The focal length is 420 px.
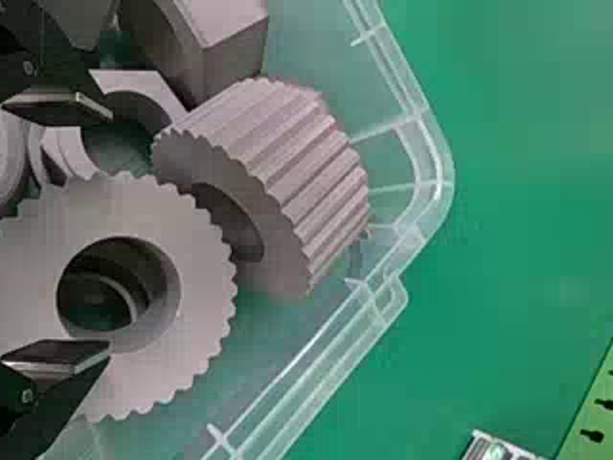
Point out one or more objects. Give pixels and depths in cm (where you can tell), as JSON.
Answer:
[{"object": "large gray toothed ring", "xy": [202, 267]}, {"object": "tilted gray ribbed cylinder", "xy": [297, 163], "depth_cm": 18.5}]

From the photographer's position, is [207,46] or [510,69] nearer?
[207,46]

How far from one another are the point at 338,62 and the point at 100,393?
0.201m

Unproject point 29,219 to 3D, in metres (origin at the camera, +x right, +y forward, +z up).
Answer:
(-0.102, 0.149, 0.004)

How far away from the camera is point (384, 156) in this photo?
251mm

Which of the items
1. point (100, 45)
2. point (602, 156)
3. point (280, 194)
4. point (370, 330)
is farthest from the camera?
point (602, 156)

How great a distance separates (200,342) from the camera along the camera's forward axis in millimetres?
187

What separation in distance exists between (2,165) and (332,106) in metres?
0.182

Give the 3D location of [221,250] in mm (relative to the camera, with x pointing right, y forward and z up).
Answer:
(-40, 192, -9)

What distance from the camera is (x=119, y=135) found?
27.2 centimetres

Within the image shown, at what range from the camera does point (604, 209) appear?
0.617 m

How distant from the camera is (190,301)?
185 millimetres

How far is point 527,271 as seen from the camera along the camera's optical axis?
512 millimetres

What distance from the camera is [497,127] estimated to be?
49.6cm

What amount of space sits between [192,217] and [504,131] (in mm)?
443

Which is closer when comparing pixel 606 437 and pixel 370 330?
pixel 370 330

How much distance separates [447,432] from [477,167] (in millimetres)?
288

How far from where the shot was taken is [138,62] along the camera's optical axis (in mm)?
273
